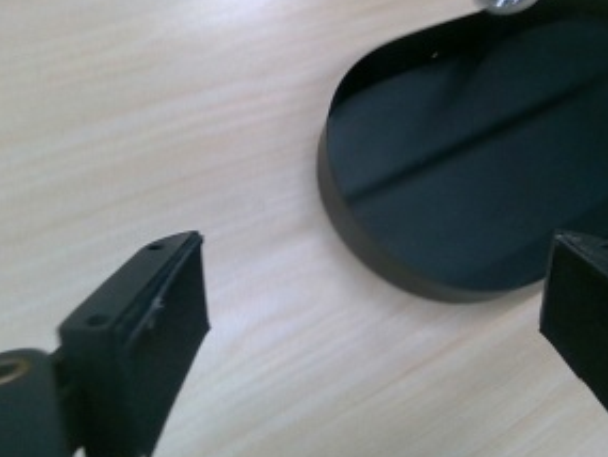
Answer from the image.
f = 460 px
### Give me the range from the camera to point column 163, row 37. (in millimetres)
Around 276 millimetres

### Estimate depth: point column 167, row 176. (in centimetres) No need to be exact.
Around 24 centimetres

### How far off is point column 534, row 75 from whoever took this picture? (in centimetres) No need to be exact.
Around 30 centimetres

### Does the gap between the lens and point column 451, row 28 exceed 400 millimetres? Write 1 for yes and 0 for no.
0

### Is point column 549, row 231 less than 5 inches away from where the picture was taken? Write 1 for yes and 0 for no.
0

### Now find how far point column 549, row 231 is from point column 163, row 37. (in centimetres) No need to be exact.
Around 25 centimetres

